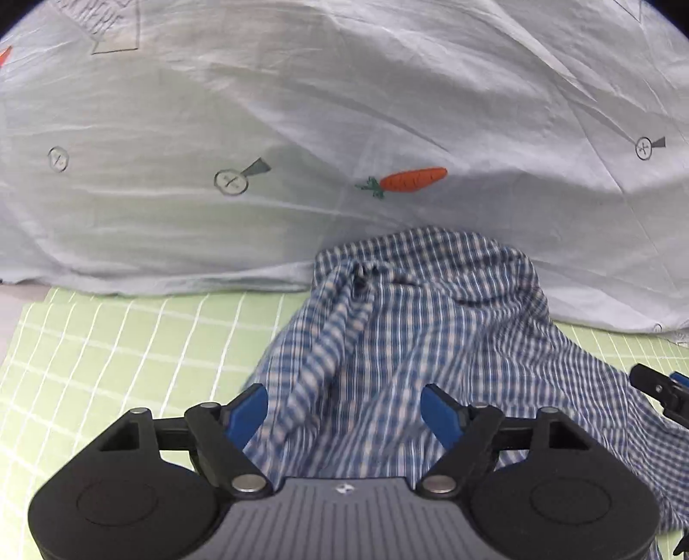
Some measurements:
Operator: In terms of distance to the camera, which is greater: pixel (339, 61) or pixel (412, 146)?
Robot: Pixel (412, 146) is farther.
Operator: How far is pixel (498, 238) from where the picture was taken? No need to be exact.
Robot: I'd say 30 cm.
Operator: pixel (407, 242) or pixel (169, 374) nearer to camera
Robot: pixel (169, 374)
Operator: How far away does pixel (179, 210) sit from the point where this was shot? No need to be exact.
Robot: Somewhere near 26 cm.
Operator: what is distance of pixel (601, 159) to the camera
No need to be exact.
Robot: Looks like 22 cm.
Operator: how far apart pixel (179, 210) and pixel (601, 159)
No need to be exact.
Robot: That's roughly 40 cm.
